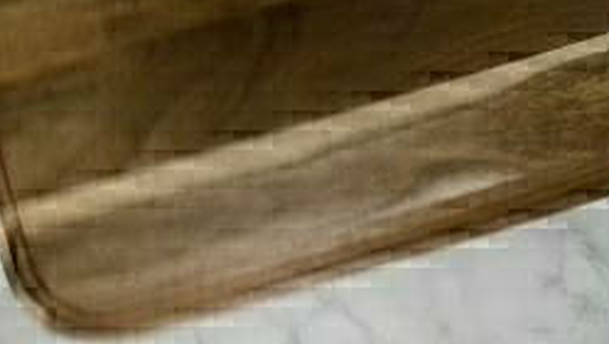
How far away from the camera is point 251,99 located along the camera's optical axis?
0.422 m

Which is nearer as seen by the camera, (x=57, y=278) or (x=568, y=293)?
(x=57, y=278)

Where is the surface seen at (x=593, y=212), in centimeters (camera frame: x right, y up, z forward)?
(16.7, -2.3, 44.9)

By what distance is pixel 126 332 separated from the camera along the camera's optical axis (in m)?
0.418

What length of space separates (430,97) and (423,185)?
0.164 feet

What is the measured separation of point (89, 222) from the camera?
41.5cm

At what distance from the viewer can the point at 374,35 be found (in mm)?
429

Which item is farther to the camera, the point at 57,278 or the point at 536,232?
the point at 536,232

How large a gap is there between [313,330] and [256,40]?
0.547 feet

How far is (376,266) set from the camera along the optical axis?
431mm

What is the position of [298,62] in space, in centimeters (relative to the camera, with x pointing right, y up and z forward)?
(-0.3, 6.2, 42.5)

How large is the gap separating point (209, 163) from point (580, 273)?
222 millimetres

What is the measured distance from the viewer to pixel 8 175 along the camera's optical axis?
41.4cm

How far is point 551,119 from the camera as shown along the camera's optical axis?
0.436 m

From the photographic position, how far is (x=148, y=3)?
423mm

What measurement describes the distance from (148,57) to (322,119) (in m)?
0.104

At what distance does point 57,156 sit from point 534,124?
0.268m

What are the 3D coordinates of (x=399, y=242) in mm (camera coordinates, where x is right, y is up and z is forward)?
(53, -39, 430)

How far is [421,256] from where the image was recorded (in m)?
0.439

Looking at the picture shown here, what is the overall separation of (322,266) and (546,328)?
0.134 metres
